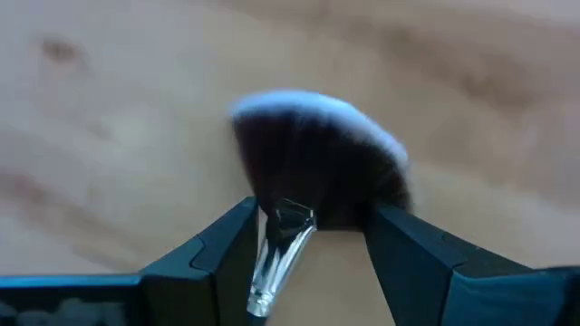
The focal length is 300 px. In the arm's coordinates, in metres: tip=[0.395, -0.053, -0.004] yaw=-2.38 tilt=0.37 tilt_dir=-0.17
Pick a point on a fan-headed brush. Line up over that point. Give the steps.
Fan-headed brush: pixel (316, 163)
Going straight down, the gripper lands at: (316, 211)
Error right in the image ≈ 0.000 m
Error up in the image ≈ 0.018 m
Image right, in the arm's axes = (cos(yaw), sin(yaw)) = (cos(-2.38), sin(-2.38)) = (-0.724, -0.690)
Image up, in the arm's axes = (-sin(yaw), cos(yaw)) = (0.690, -0.724)
Move = error right × image right + error up × image up = 0.000 × (-0.724, -0.690) + 0.018 × (0.690, -0.724) = (0.012, -0.013) m
Target = tip + move = (0.395, -0.053) + (0.012, -0.013) = (0.407, -0.066) m
Distance to move = √(0.012² + (-0.013)²) = 0.018 m
Lined up before moving (within 0.02 m)? 0.018 < 0.02, so yes
